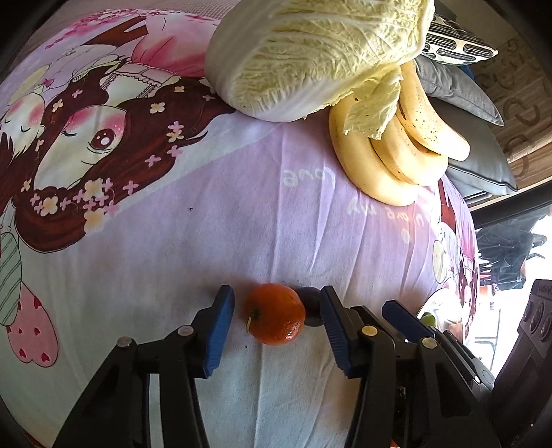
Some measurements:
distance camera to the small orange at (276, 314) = 107 millimetres
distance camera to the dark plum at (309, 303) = 127 millimetres
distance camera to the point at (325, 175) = 174 millimetres
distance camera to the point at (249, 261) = 133 millimetres
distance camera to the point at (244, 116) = 156 millimetres
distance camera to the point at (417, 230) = 225 millimetres
